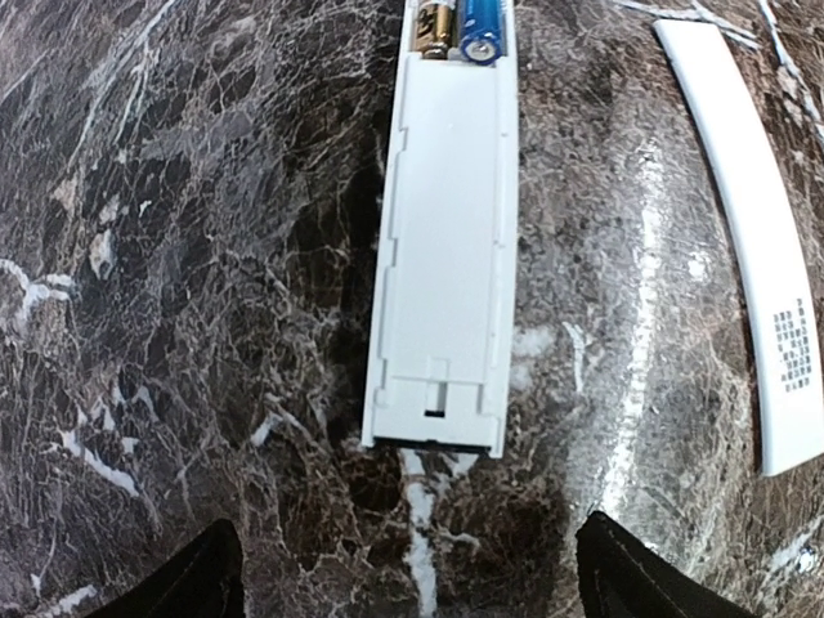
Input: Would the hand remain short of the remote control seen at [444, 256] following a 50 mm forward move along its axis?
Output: No
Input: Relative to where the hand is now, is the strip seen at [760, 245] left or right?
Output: Right
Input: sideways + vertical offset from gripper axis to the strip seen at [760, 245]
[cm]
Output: 10.3 cm right; 6.4 cm up
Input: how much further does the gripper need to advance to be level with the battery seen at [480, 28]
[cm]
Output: 4.6 cm
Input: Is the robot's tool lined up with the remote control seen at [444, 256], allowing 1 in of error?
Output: No
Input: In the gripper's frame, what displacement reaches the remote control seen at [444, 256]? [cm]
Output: 0.6 cm right; 6.1 cm up; 2.4 cm forward
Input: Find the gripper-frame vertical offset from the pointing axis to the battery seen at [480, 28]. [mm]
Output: 112 mm up
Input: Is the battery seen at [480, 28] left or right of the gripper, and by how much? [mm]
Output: 16 mm right
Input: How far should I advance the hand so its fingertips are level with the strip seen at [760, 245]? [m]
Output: 0.037 m
